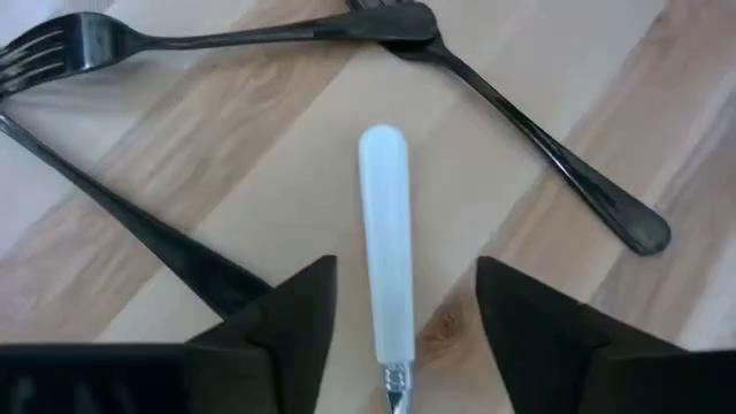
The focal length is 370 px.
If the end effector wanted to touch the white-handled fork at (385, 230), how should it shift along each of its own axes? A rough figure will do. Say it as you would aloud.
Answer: Left: zero inches, up: zero inches and forward: one inch.
